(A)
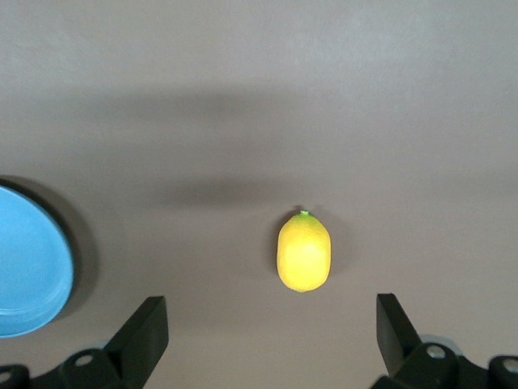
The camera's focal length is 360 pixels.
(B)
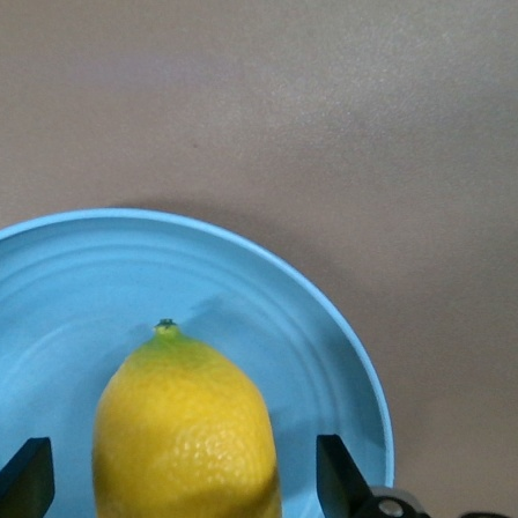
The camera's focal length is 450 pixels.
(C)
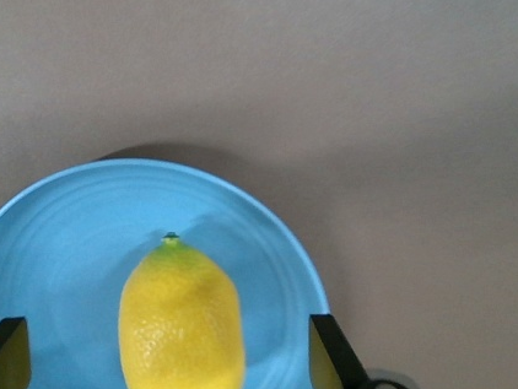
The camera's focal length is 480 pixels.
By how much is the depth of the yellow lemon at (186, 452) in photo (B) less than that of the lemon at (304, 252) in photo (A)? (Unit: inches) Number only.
9.8
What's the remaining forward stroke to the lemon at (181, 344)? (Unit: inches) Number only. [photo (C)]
1.3
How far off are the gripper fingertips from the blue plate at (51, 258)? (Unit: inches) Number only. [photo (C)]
4.3
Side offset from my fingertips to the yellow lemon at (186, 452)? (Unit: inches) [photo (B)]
0.1 to the right
